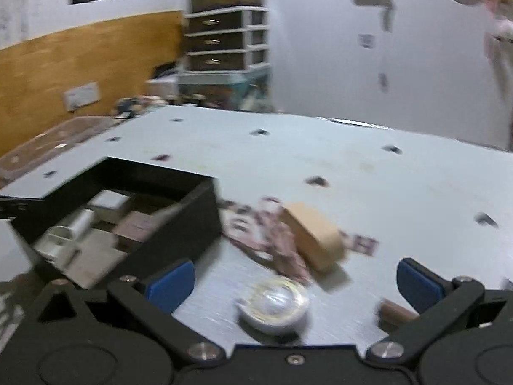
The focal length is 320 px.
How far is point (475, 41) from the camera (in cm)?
98.8
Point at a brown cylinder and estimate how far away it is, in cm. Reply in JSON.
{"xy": [395, 311], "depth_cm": 22.1}
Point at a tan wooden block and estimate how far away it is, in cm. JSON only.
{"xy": [313, 234], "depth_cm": 27.5}
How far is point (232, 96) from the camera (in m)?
1.245
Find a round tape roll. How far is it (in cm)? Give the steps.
Pixel: (275, 304)
Edge pixels: (248, 293), (306, 321)
Apparent span = sqrt((306 - 248)**2 + (321 - 293)**2) = 64 px
Actual span ~ 5.1 cm
Distance = focal length * actual span / apparent span = 320 * 5.1 / 64 = 25.5 cm
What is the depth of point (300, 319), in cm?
22.7
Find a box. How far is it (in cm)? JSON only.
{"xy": [181, 223], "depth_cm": 26.8}
